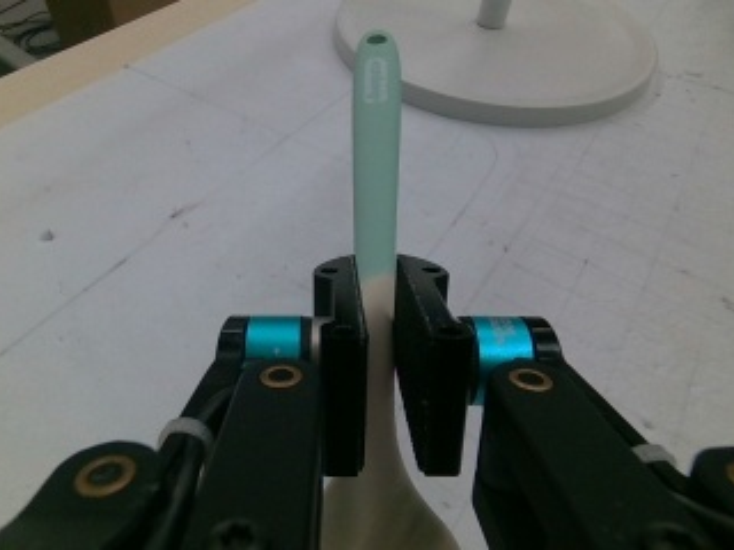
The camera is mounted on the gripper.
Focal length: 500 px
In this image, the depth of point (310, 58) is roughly 32 cm.
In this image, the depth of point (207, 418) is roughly 7 cm.
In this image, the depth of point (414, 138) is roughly 27 cm.
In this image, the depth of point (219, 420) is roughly 7 cm.
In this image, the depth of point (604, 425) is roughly 6 cm.
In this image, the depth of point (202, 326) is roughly 18 cm.
